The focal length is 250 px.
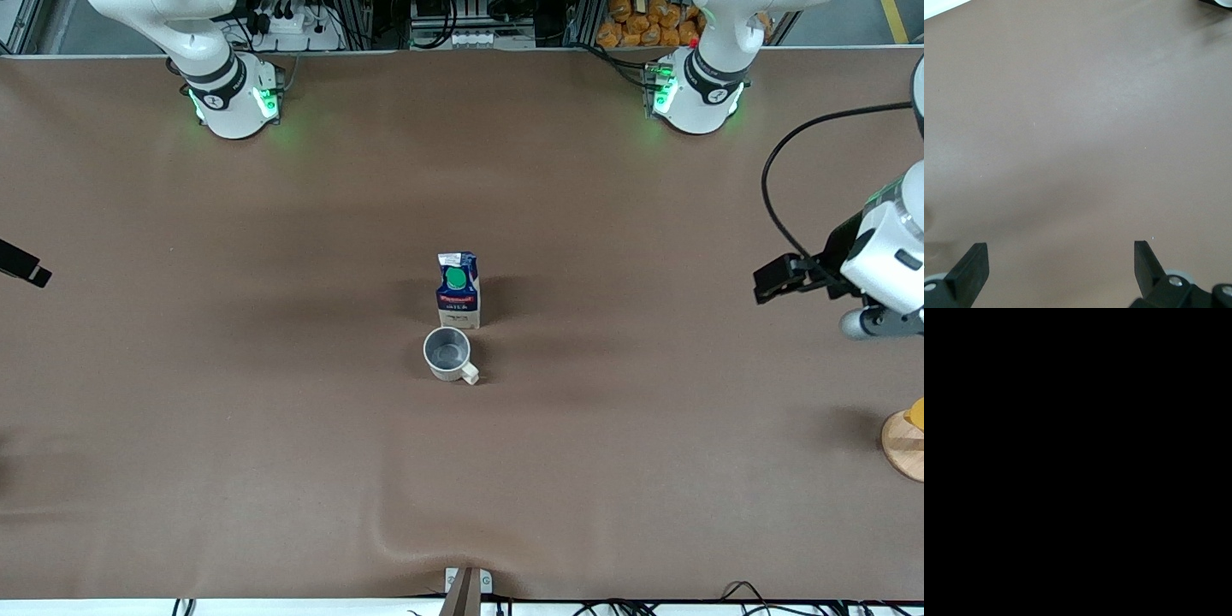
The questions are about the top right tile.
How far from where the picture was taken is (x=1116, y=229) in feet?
1.988

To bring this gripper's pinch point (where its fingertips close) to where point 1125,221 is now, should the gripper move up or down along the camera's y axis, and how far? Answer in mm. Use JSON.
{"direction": "down", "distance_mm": 104}

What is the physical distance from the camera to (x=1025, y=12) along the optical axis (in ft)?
1.799

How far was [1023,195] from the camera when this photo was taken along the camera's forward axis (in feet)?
1.992

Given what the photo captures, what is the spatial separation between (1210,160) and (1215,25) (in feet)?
0.966

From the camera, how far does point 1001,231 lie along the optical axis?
62.3 cm

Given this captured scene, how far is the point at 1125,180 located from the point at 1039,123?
0.794 feet

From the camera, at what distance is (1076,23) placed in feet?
1.789

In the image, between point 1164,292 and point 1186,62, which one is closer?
point 1164,292

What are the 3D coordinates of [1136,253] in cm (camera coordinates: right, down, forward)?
(3.4, 5.8, 14.3)

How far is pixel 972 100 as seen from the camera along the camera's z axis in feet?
1.910

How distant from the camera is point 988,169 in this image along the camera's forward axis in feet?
1.978

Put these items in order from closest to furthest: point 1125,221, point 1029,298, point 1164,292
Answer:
point 1164,292
point 1125,221
point 1029,298

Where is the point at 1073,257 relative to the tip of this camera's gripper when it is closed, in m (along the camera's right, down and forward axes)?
(0.000, 0.199, 0.458)

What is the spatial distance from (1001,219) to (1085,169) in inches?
9.66

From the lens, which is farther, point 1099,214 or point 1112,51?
point 1099,214

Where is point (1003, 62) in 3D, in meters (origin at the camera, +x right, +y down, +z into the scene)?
(-0.169, -0.209, 0.566)

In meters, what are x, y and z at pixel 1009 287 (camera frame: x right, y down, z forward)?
(-0.178, 0.348, 0.643)

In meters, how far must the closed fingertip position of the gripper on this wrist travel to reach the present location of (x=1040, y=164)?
0.439

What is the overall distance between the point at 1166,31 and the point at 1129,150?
0.895 feet

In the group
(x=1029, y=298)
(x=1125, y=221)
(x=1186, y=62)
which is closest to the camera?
(x=1186, y=62)

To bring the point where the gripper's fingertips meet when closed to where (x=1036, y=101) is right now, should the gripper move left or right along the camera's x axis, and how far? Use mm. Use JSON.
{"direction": "left", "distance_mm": 87}

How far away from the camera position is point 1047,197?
1.983 ft

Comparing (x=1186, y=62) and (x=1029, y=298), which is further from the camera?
(x=1029, y=298)

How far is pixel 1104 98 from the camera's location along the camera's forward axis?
564 millimetres

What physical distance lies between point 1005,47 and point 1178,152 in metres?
0.461

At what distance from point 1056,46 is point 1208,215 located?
53.1 cm
